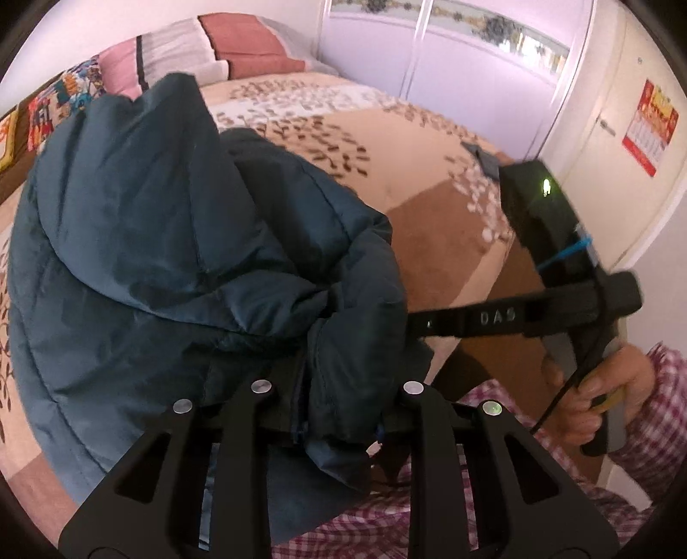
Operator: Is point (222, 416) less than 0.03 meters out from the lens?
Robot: Nope
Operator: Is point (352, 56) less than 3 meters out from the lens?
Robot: Yep
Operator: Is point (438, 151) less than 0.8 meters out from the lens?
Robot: Yep
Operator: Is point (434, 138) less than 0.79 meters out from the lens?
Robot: Yep
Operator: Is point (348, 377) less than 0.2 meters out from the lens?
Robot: Yep
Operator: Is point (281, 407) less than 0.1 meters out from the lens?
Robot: Yep
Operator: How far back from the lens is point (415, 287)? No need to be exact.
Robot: Around 0.28 meters
